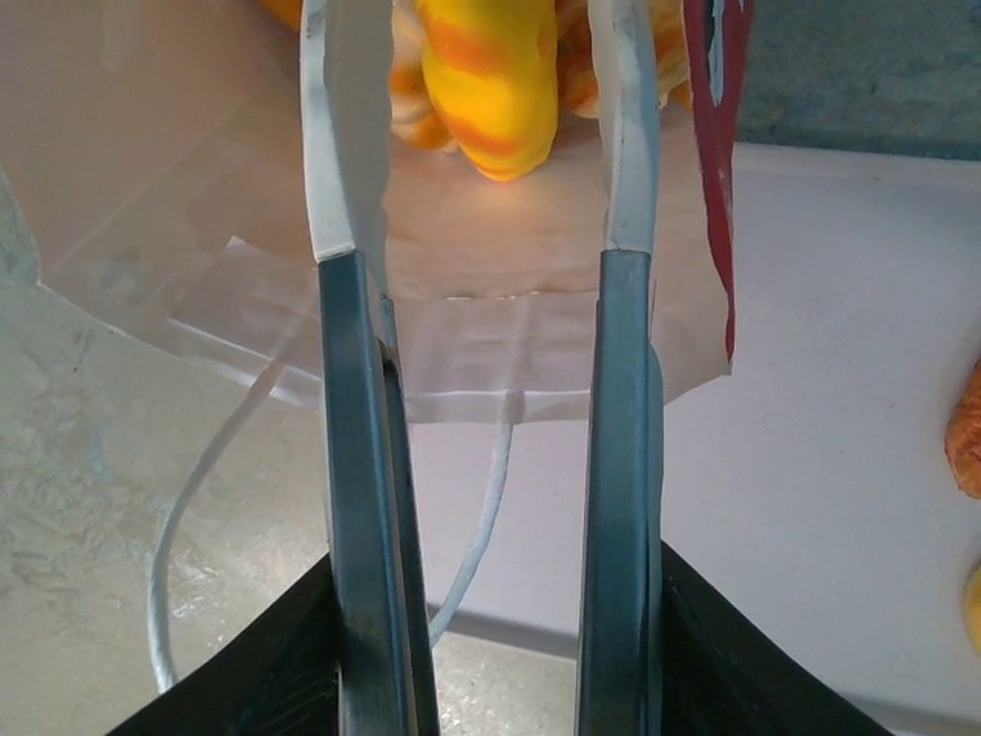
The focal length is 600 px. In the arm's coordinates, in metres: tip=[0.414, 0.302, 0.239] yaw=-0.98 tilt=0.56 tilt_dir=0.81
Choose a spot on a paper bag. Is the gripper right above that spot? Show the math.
Paper bag: at (230, 200)
Spot straight below the gripper: (560, 453)
Gap right in the image ~ -0.112 m
Gap up in the image ~ 0.102 m
Image right, in the arm's axes = (cos(yaw), sin(yaw)) = (cos(-0.98), sin(-0.98)) = (0.557, -0.830)
Image up, in the arm's axes = (-sin(yaw), cos(yaw)) = (0.830, 0.557)
Move = gap right * image right + gap up * image up = -0.112 * (0.557, -0.830) + 0.102 * (0.830, 0.557) = (0.022, 0.150) m
New position = tip + move = (0.414, 0.302) + (0.022, 0.150) = (0.436, 0.452) m
Length of the move = sqrt(0.022**2 + 0.150**2) = 0.152 m
Lined up (within 0.02 m)? 0.152 >= 0.02, so no
